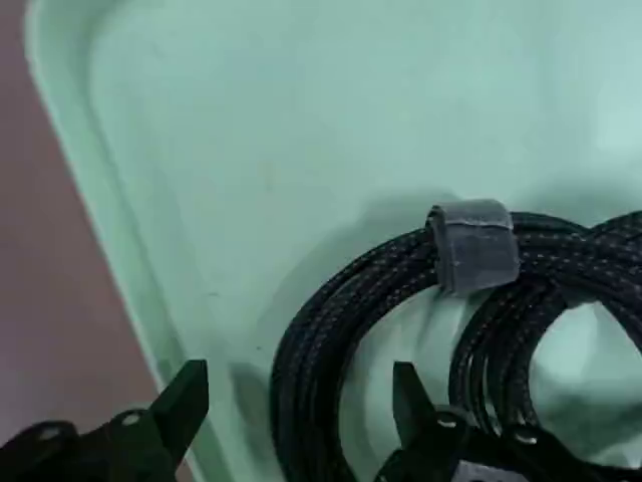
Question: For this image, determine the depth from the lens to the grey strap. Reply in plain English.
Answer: Roughly 4.8 in from the viewpoint.

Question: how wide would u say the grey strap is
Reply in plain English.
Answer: I'd estimate 0.9 in.

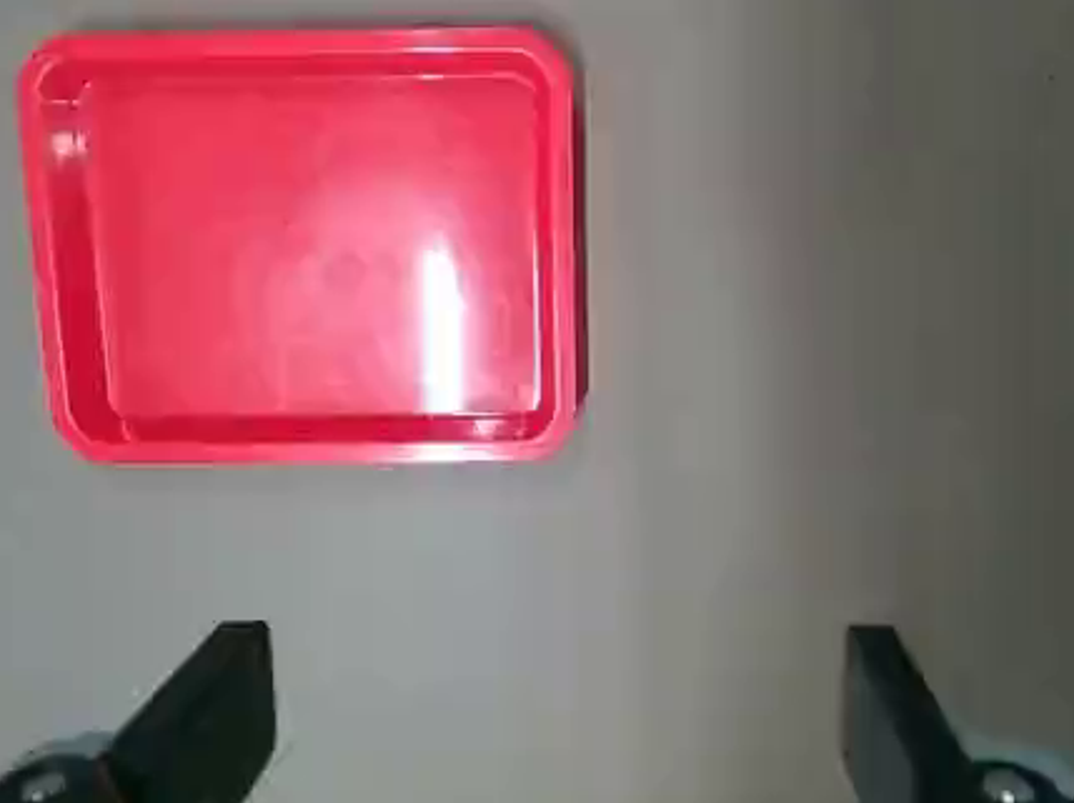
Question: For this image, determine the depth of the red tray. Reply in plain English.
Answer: Roughly 24.4 in from the viewpoint.

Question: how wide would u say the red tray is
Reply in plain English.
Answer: I'd estimate 13.5 in.

